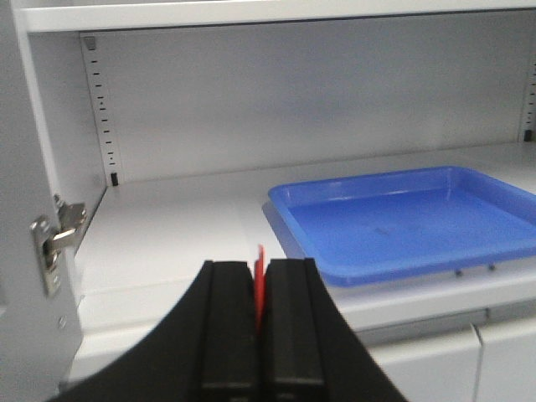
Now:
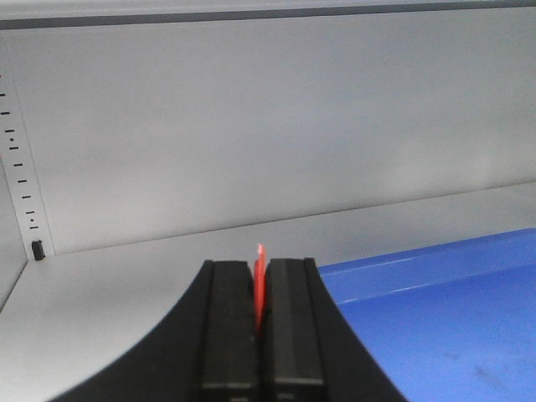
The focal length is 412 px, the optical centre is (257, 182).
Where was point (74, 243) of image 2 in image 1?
[138, 176]
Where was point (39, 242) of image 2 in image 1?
[115, 174]
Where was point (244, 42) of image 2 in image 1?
[254, 38]
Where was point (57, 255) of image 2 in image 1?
[126, 184]
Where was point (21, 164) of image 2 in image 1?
[106, 120]
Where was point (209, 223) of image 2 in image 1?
[229, 167]
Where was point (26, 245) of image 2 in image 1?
[107, 176]
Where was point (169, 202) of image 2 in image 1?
[201, 150]
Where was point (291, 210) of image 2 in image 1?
[288, 160]
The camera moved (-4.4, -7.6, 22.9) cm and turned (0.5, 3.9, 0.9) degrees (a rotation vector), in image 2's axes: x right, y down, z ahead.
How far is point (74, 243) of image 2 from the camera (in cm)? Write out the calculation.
Same point in image 1: (138, 176)
Lens distortion: small
With the camera's turn undone = (138, 176) rotated by (-0.5, -3.9, -0.9) degrees = (107, 182)
Shift in y = 182 - 243 = -61 px
Pixels from centre = 182 - 182 = 0 px
Depth = (focal length * move down - pixels from centre * move ahead) / shift = (412 * (-7.6) - 0 * 22.9) / (-61) = (-3131.2 - 0) / (-61) = -3131.2 / (-61) = 51.3 cm
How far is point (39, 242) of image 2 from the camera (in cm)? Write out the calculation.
Same point in image 1: (115, 174)
Lens distortion: small
With the camera's turn undone = (115, 174) rotated by (-0.5, -3.9, -0.9) degrees = (83, 180)
Shift in y = 180 - 242 = -62 px
Pixels from centre = 180 - 182 = -2 px
Depth = (focal length * move down - pixels from centre * move ahead) / shift = (412 * (-7.6) - (-2) * 22.9) / (-62) = (-3131.2 - (-45.8)) / (-62) = -3085.4 / (-62) = 49.8 cm
